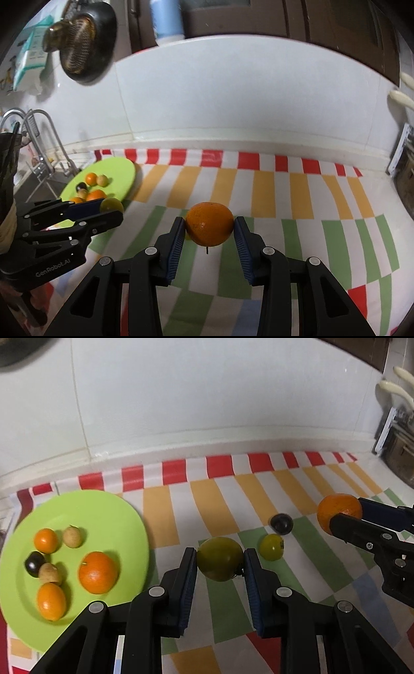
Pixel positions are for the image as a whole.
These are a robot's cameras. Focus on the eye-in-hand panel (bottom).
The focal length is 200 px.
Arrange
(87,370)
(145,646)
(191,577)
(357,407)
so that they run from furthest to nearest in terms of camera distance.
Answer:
1. (357,407)
2. (87,370)
3. (191,577)
4. (145,646)

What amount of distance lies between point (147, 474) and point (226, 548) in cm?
22.0

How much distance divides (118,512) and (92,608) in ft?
0.593

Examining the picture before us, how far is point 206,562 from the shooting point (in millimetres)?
109

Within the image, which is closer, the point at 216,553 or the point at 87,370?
the point at 216,553

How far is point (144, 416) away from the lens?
0.260 metres

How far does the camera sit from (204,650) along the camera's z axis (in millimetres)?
142

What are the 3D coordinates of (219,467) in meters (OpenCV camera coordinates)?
(0.020, -0.060, 0.321)

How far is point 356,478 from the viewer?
336 millimetres

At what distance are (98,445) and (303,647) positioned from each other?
320 millimetres

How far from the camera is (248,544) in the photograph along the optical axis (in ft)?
0.739

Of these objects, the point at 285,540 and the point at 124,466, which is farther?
the point at 124,466

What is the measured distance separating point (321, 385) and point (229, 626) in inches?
16.10

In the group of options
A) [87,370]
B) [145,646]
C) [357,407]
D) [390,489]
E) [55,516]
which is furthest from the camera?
[357,407]

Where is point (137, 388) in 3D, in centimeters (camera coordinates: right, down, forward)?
(-9.6, -15.5, 22.8)

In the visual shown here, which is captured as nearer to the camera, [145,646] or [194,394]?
[145,646]

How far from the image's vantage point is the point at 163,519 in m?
0.248

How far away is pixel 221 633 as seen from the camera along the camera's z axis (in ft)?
0.503

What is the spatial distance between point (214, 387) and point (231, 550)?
0.802 ft

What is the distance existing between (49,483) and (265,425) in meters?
0.376

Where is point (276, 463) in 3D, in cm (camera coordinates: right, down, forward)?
(12.2, -7.6, 34.2)

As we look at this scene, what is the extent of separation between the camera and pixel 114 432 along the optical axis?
0.261 metres

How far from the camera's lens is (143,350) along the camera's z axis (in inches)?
7.65
